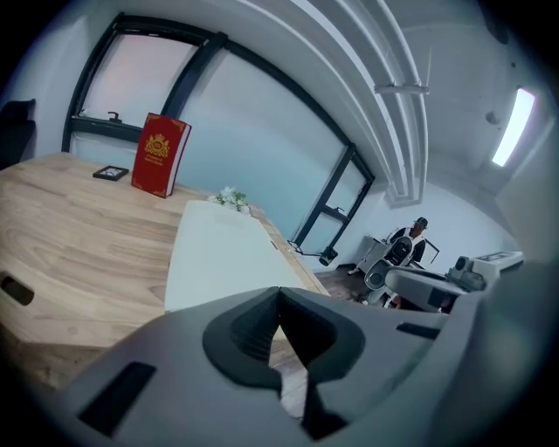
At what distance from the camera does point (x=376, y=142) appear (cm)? 117.9 centimetres from the camera.
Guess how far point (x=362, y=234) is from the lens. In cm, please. Point (x=362, y=234) sits about 214.0 centimetres away.
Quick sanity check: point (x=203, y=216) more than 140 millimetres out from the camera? yep
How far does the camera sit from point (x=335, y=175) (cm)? The camera is 149.7 centimetres from point (x=335, y=175).
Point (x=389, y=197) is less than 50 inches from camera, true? nope
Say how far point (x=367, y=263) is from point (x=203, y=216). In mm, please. Best guess: 2888 millimetres.
